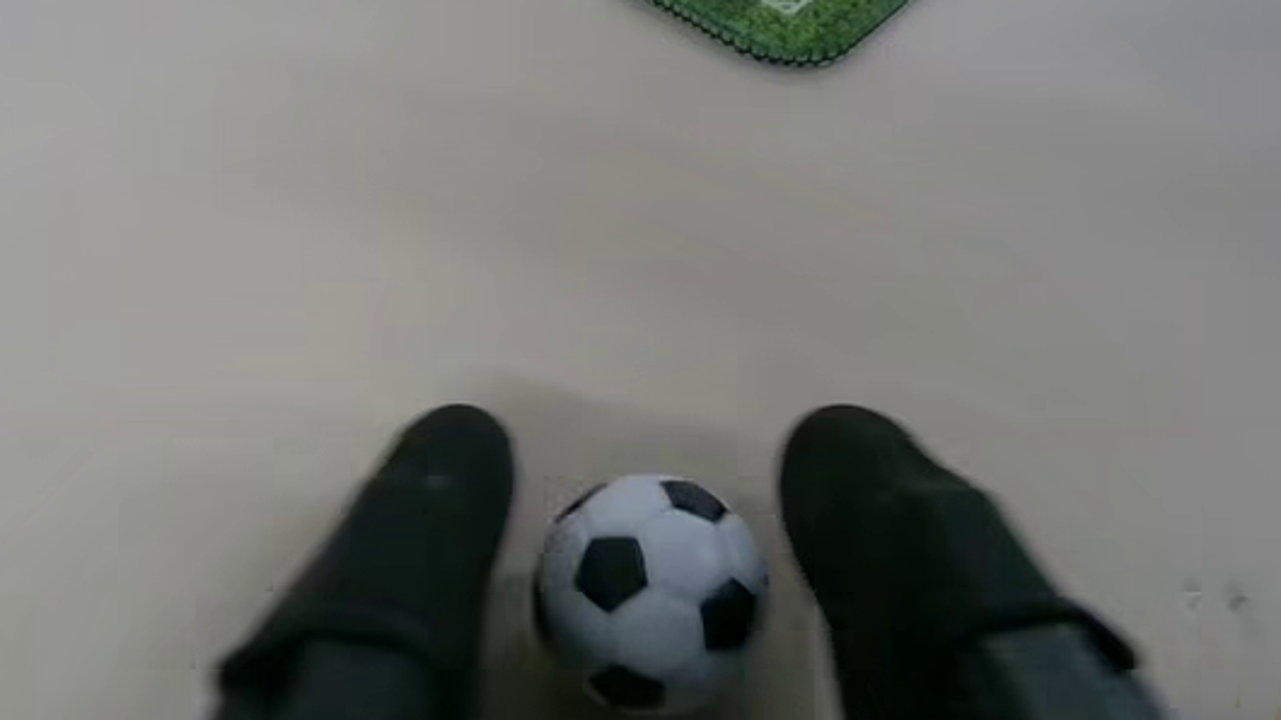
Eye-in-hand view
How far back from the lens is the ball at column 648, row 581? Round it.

From where the picture was taken, the ball at column 648, row 581 is about 9 cm away.

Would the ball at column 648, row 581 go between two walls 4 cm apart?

yep

